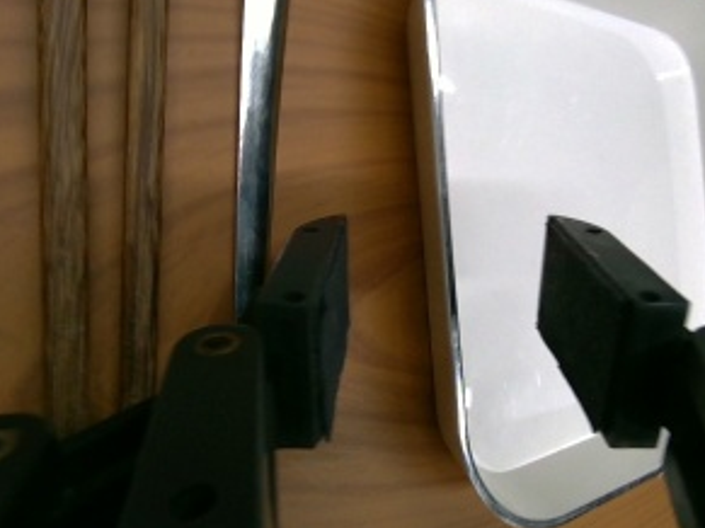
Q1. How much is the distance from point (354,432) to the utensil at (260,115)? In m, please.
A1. ~0.073 metres

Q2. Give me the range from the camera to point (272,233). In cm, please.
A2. Roughly 11.5 centimetres.

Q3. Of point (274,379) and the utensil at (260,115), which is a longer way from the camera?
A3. The utensil at (260,115), it's more distant.

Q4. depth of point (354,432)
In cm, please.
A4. Somewhere near 12.1 centimetres.

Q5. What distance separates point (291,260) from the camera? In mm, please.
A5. Close to 86 millimetres.

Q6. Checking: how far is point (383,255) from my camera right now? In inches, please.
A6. Estimated at 5.0 inches.

